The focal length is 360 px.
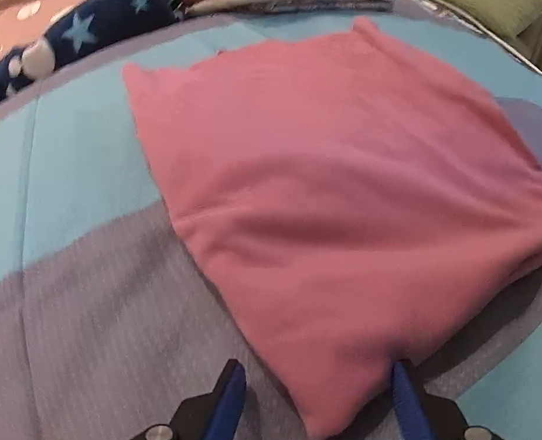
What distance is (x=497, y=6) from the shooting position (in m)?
0.741

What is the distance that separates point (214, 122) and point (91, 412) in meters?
0.154

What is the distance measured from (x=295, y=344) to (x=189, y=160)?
0.342 ft

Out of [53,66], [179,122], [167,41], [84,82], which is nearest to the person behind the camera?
[179,122]

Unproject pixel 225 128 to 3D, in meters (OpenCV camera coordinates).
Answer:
(-0.025, -0.049, 0.188)

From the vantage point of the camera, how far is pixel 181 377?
0.408 feet

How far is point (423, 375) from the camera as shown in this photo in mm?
117

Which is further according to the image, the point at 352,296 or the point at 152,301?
the point at 152,301

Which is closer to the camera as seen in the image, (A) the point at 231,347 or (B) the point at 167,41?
(A) the point at 231,347

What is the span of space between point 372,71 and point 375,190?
0.127 meters

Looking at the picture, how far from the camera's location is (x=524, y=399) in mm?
103

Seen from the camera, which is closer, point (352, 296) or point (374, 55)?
point (352, 296)

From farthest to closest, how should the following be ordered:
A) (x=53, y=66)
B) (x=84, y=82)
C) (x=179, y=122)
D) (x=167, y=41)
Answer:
(x=53, y=66)
(x=167, y=41)
(x=84, y=82)
(x=179, y=122)

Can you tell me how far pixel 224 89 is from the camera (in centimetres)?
22.4

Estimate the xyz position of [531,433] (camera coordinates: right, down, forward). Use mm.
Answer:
(99, 79, 93)

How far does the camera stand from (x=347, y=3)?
1.385ft

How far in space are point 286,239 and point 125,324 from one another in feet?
0.251

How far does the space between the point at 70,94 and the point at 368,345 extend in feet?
1.078

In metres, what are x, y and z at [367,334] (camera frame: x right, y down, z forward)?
(0.031, 0.037, 0.111)

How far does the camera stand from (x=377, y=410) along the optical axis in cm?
11.0

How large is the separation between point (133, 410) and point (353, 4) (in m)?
0.508

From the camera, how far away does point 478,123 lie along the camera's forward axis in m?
0.191

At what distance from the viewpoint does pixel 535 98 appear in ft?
0.899
